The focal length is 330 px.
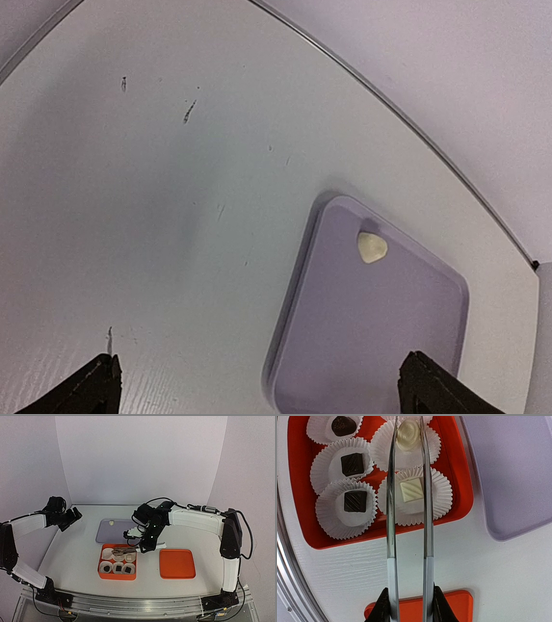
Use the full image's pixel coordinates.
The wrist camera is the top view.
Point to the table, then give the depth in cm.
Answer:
[106,224], 21.2 cm

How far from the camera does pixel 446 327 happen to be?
1.290 ft

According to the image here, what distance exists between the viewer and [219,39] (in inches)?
12.06

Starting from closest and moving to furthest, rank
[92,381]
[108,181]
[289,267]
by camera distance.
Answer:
[92,381], [108,181], [289,267]

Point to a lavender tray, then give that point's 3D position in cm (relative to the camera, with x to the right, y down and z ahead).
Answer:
(366, 369), at (9.5, 16.7, 30.3)

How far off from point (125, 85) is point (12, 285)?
0.18m

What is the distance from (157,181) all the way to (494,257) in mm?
597

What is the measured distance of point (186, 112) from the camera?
268 mm

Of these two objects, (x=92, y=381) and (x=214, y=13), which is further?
(x=214, y=13)

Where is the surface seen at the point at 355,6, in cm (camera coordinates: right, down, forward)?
(10.1, -24.8, 34.6)

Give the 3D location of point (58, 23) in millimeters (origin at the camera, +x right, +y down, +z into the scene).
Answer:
(-195, -170, 220)

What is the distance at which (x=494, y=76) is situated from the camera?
1.171 ft

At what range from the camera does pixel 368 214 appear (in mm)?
346

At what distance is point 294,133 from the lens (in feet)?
1.07

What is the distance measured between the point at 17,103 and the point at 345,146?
0.33 m

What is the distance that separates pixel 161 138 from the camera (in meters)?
0.25

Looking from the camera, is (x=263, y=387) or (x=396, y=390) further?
(x=396, y=390)

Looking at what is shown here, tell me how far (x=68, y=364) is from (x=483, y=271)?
60.4 cm

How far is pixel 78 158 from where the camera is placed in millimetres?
210
